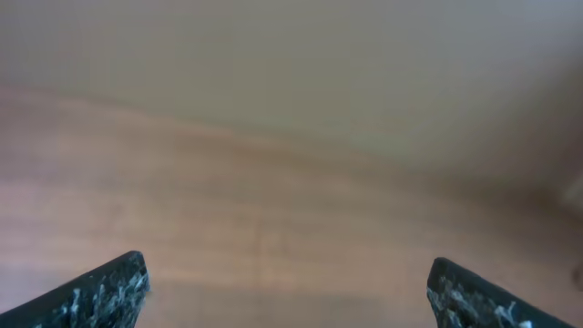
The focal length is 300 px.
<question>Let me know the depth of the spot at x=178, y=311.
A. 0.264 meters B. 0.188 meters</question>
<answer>A. 0.264 meters</answer>
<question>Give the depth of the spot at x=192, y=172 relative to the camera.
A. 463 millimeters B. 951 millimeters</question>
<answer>A. 463 millimeters</answer>
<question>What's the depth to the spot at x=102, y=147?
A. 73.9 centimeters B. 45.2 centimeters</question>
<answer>B. 45.2 centimeters</answer>
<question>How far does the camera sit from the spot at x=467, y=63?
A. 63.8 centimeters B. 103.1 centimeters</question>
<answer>A. 63.8 centimeters</answer>
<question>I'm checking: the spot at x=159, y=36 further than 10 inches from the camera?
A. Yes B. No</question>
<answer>A. Yes</answer>
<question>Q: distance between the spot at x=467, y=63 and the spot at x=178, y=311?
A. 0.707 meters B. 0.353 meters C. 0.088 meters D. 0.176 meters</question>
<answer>A. 0.707 meters</answer>
